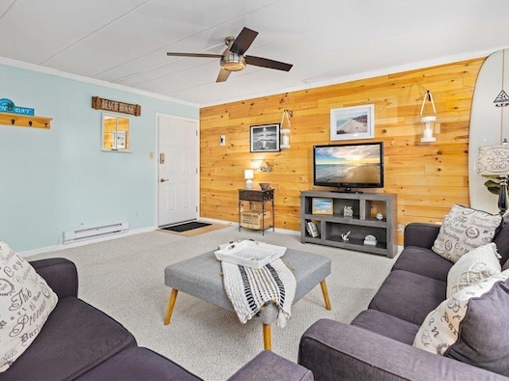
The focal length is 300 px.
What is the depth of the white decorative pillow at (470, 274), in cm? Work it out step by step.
Endpoints: (446, 282), (500, 255)
True size ≈ 27.1 cm
Size in pixels = √((500 − 446)² + (282 − 255)²) = 60 px
Distance = focal length × true size ÷ size in pixels = 300 × 27.1 ÷ 60 = 135.5 cm
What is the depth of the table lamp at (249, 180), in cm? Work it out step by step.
Endpoints: (249, 168), (249, 189)
True size ≈ 35.3 cm
Size in pixels = 189 − 168 = 21 px
Distance = focal length × true size ÷ size in pixels = 300 × 35.3 ÷ 21 = 504.3 cm
